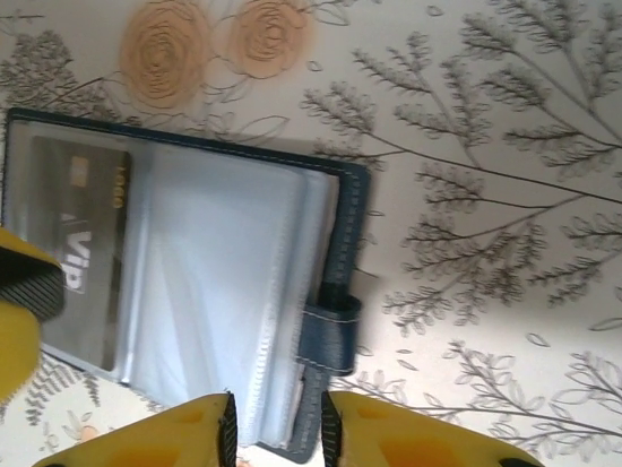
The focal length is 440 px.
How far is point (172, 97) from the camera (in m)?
0.16
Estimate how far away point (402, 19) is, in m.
0.13
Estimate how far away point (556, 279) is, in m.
0.12
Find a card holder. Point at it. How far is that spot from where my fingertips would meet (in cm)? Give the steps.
Where the fingertips would meet: at (280, 412), depth ≈ 9.3 cm
Card holder: at (207, 252), depth ≈ 15.0 cm
Forward = object depth − fingertip depth = 15.0 − 9.3 = 5.7 cm
Right of the fingertips ≈ -2.4 cm
Down from the fingertips ≈ -3.3 cm
Total distance = √(forward² + right² + down²) = √(5.7² + (-2.4)² + (-3.3)²) = 7.0 cm
